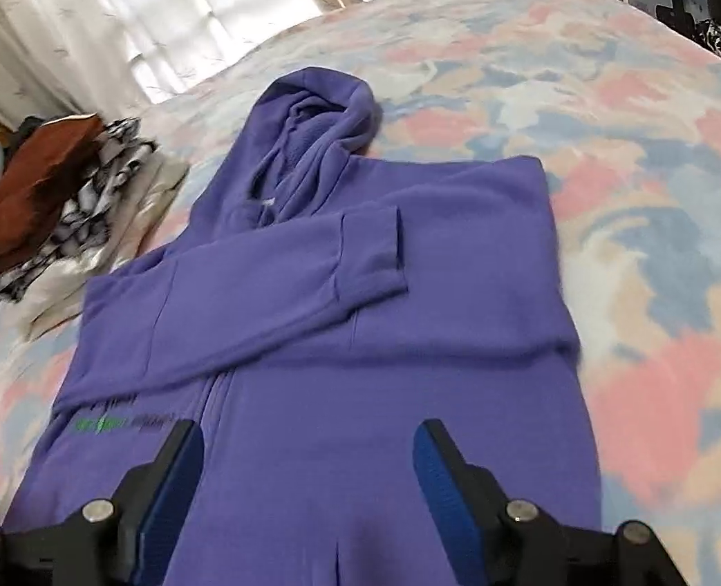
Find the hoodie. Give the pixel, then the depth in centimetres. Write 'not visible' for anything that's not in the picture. (x=342, y=394), 26.5 centimetres
